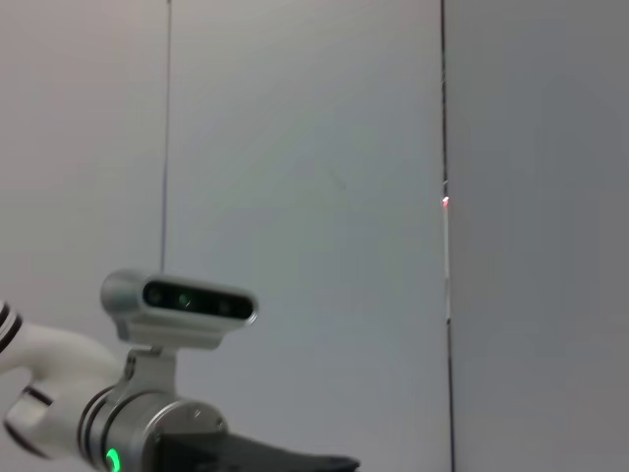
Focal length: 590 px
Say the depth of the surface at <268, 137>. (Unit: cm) Maybe 76.8 centimeters.
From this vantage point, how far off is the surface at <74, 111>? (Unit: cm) It's about 68.6 centimeters away.
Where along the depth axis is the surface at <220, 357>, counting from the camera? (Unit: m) Looks like 0.727 meters.
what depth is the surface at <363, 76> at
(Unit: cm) The camera is 82.6 centimeters from the surface at <363, 76>.
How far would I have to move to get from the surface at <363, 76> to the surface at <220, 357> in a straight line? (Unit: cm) Approximately 42.3 centimeters.
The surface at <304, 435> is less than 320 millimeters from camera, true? nope
